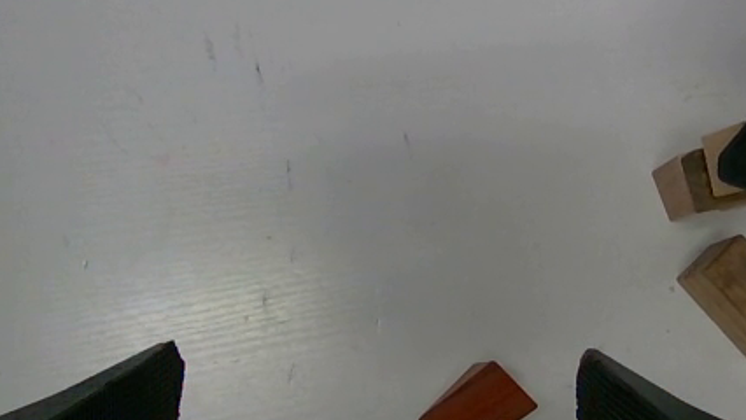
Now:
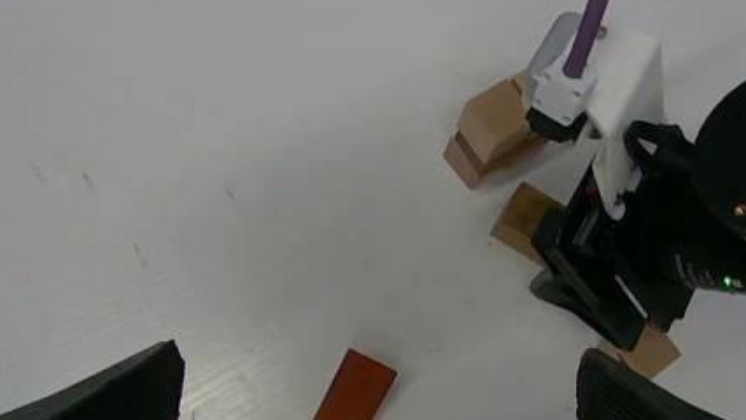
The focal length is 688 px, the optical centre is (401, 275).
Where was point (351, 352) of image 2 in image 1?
[493, 365]
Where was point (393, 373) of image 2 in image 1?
[532, 405]
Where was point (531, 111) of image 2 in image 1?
moved
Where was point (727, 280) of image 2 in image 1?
moved
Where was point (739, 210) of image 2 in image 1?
moved
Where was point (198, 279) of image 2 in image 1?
[343, 221]
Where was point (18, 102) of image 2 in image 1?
out of view
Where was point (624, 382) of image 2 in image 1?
on the gripper
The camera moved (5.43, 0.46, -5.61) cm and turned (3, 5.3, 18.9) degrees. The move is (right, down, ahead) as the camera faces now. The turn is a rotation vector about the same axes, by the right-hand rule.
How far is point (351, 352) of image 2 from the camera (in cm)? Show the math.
In image 1: (493, 365)
Lens distortion: small
Without the rotation = (493, 365) rotated by (-3, -5.3, -18.9) degrees = (460, 376)
Parallax in x = 460 − 351 = 109 px
Pixels from centre = 460 − 401 = 59 px
Depth = (focal length × move right − pixels from centre × move ahead) / parallax = (688 × 5.43 − 59 × (-5.61)) / 109 = (3735.84 − (-330.99)) / 109 = 4066.83 / 109 = 37.3 cm
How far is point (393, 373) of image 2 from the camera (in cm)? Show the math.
In image 1: (532, 405)
Lens distortion: small
Without the rotation = (532, 405) rotated by (-3, -5.3, -18.9) degrees = (510, 401)
Parallax in x = 510 − 393 = 117 px
Pixels from centre = 510 − 401 = 109 px
Depth = (focal length × move right − pixels from centre × move ahead) / parallax = (688 × 5.43 − 109 × (-5.61)) / 117 = (3735.84 − (-611.49)) / 117 = 4347.33 / 117 = 37.2 cm
